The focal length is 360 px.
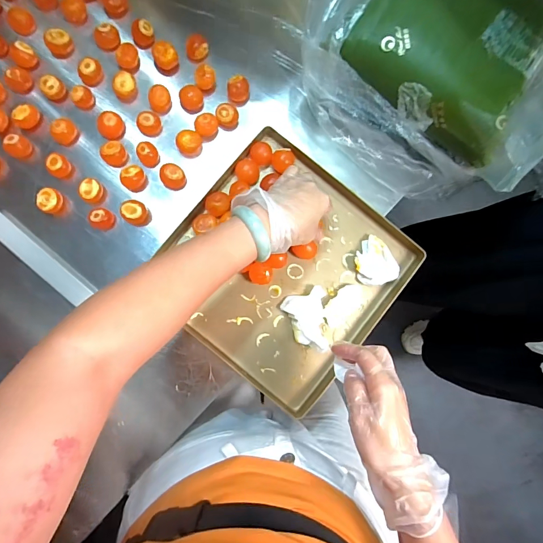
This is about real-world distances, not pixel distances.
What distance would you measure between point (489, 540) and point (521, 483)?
0.254 m

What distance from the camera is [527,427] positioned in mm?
1432

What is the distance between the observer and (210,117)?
19.22 inches

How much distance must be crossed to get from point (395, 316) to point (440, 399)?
14.36 inches

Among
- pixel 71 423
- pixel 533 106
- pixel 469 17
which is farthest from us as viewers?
pixel 533 106

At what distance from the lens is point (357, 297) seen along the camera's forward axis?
1.607 ft

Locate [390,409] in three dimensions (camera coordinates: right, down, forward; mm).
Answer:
(106, 123, 322)

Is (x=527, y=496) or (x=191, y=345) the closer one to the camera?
(x=191, y=345)

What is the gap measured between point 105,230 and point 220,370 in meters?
0.245

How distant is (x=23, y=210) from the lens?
0.483 metres

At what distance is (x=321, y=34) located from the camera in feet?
1.397

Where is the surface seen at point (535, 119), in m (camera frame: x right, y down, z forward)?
(0.339, -0.195, 0.465)

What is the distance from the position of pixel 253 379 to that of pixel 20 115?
462 mm

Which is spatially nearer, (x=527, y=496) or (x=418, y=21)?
(x=418, y=21)

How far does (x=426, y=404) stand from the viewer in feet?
4.622

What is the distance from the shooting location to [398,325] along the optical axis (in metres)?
1.360

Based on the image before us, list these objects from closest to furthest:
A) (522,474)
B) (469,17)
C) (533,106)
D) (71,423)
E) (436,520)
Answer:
(71,423)
(436,520)
(469,17)
(533,106)
(522,474)

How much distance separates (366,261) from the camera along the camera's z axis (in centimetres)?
49.1

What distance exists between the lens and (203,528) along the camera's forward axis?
0.306 m

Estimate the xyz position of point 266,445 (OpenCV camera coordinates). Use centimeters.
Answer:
(-0.5, 19.3, 40.1)

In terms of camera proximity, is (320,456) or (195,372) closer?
(320,456)

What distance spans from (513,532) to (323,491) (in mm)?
1630

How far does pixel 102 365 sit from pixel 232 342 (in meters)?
0.243
